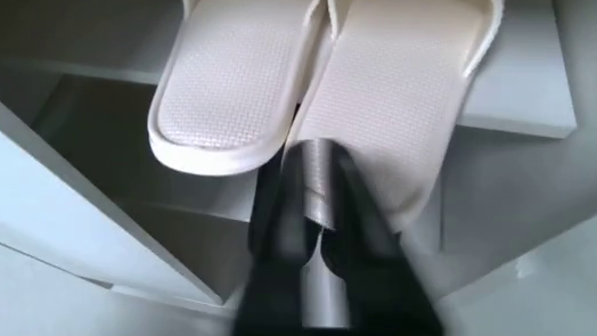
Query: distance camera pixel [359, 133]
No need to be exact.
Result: around 17 cm
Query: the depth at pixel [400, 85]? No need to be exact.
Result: around 18 cm
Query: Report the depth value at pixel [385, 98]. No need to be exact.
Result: around 18 cm
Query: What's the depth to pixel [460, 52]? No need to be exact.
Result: around 19 cm
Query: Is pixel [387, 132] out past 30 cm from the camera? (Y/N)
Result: N
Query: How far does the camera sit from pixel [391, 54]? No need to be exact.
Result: around 18 cm
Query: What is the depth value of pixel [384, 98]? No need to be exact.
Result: around 18 cm
